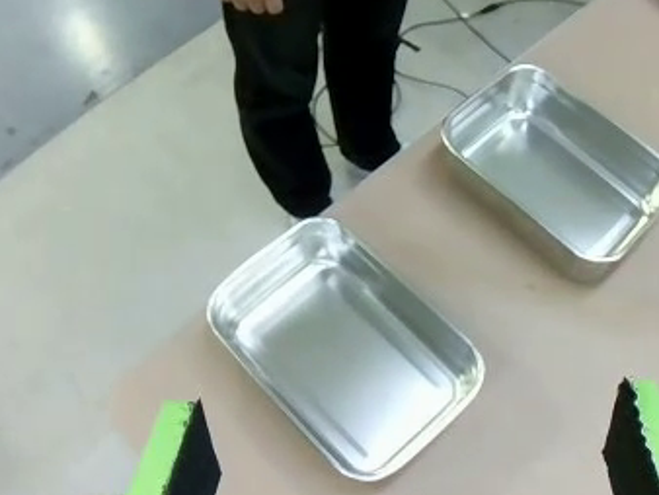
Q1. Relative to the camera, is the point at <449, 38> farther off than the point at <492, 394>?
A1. Yes

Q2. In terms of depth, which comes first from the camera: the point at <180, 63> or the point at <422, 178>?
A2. point at <422, 178>

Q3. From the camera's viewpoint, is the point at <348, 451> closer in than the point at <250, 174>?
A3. Yes

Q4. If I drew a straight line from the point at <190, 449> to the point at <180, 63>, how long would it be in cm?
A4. 189.2

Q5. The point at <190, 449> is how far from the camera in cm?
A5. 12.6

